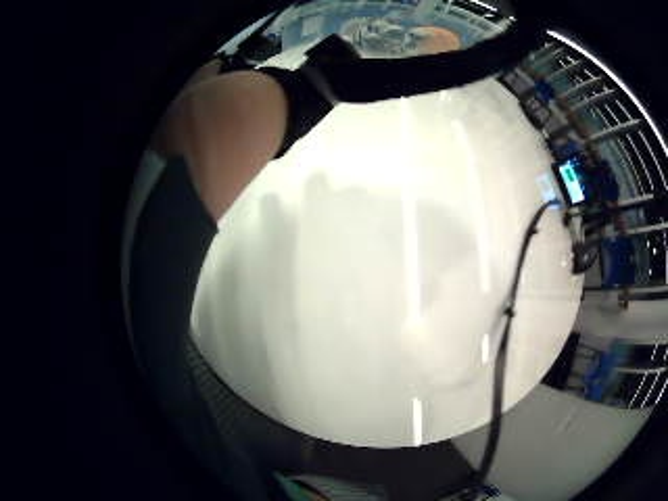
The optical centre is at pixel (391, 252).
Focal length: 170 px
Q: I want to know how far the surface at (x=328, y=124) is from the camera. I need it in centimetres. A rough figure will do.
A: 16 cm from the camera.
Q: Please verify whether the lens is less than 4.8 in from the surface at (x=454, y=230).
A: no
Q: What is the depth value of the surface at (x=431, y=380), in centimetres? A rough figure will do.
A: I'd estimate 13 cm.
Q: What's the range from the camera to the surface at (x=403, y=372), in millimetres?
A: Estimated at 127 mm.
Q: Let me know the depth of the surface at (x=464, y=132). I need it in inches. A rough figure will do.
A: 8 in from the camera.
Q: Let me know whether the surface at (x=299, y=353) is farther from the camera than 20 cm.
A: no
